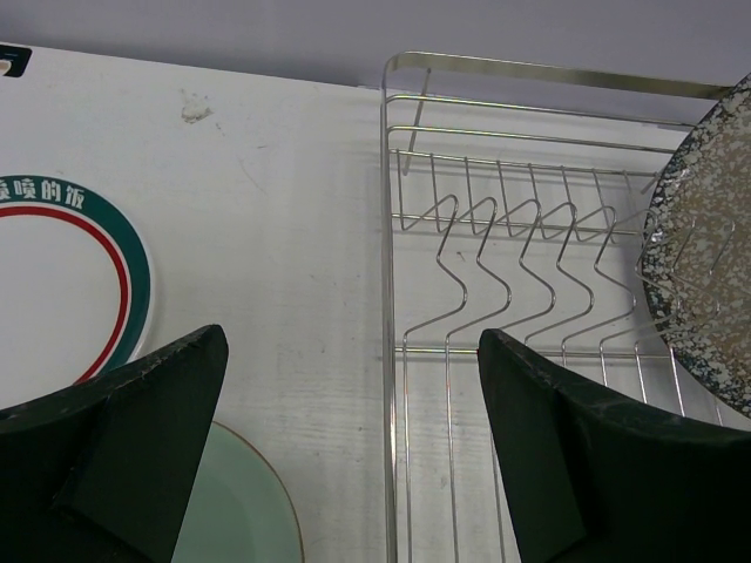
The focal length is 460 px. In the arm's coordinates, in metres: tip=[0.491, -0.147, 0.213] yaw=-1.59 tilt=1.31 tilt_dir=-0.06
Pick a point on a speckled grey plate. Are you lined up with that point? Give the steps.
Speckled grey plate: at (697, 257)
Where the gripper would land, going straight down: (317, 420)
Gap right in the image ~ 0.278 m
Gap up in the image ~ 0.117 m
Image right, in the arm's axes = (cos(yaw), sin(yaw)) = (cos(-1.59), sin(-1.59)) = (-0.019, -1.000)
Image up, in the arm's axes = (-sin(yaw), cos(yaw)) = (1.000, -0.019)
Move = gap right * image right + gap up * image up = 0.278 * (-0.019, -1.000) + 0.117 * (1.000, -0.019) = (0.112, -0.280) m
Goal = tip + move = (0.491, -0.147) + (0.112, -0.280) = (0.603, -0.427) m
Distance to move = sqrt(0.112**2 + (-0.280)**2) = 0.302 m
Lined up (within 0.02 m)? 0.302 >= 0.02, so no
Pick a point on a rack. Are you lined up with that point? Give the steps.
Rack: at (520, 228)
Where the gripper would land, going straight down: (317, 420)
Gap right in the image ~ 0.169 m
Gap up in the image ~ 0.167 m
Image right, in the arm's axes = (cos(yaw), sin(yaw)) = (cos(-1.59), sin(-1.59)) = (-0.019, -1.000)
Image up, in the arm's axes = (-sin(yaw), cos(yaw)) = (1.000, -0.019)
Move = gap right * image right + gap up * image up = 0.169 * (-0.019, -1.000) + 0.167 * (1.000, -0.019) = (0.164, -0.172) m
Goal = tip + move = (0.491, -0.147) + (0.164, -0.172) = (0.655, -0.319) m
Distance to move = sqrt(0.164**2 + (-0.172)**2) = 0.238 m
Lined up (within 0.02 m)? 0.238 >= 0.02, so no
